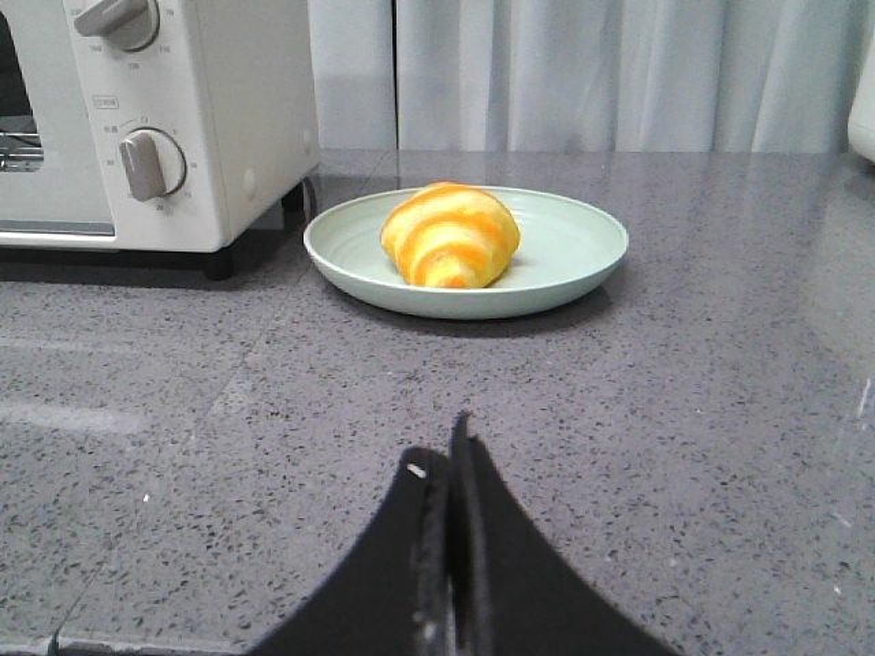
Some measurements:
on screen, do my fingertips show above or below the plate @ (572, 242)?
below
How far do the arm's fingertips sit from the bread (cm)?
approximately 26.7 centimetres
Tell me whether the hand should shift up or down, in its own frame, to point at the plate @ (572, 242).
down
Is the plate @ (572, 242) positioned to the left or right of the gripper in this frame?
right
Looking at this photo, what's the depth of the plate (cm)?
approximately 44.5 centimetres
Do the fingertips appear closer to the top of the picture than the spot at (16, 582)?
yes
